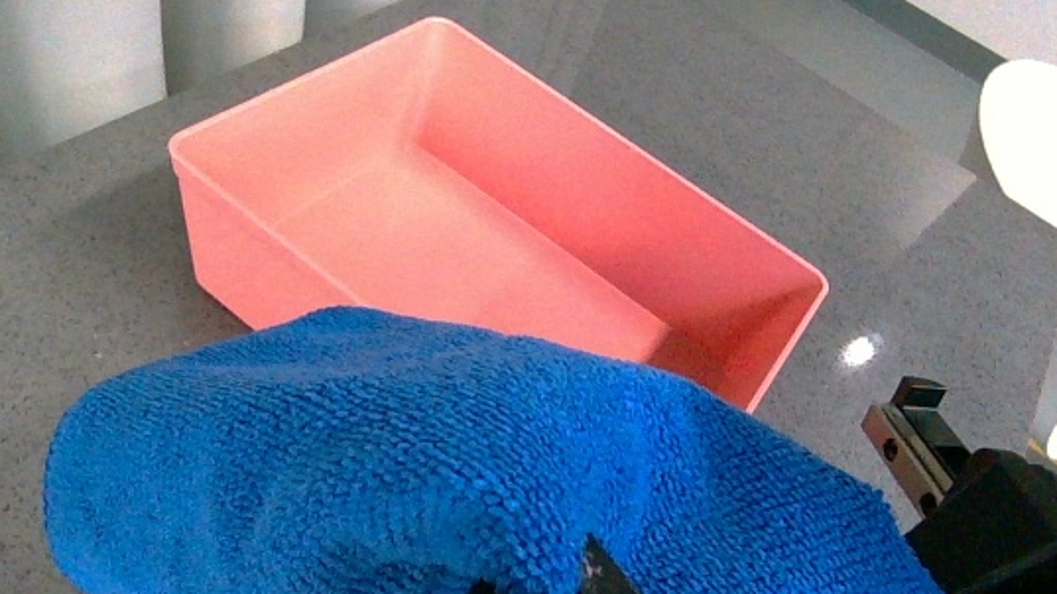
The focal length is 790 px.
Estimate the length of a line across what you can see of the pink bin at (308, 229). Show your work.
Actual span ≈ 36.6 cm
Edges: (170, 144), (780, 244)
Apparent span = sqrt((780 - 170)^2 + (244 - 144)^2) = 618 px
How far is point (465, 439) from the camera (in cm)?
9.6
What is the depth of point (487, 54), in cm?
53.4
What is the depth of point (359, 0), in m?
0.696
